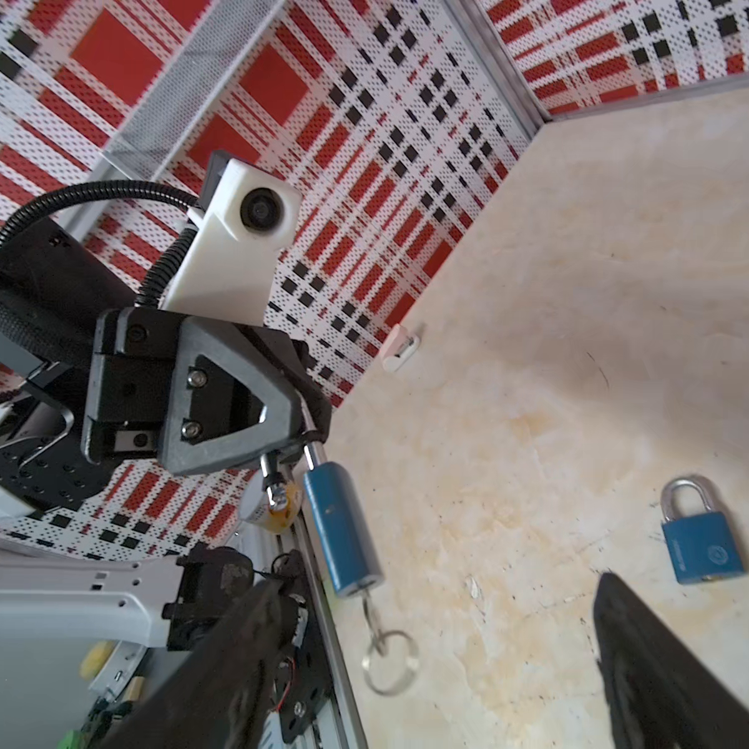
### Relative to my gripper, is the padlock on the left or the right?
Right

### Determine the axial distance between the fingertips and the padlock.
126 millimeters

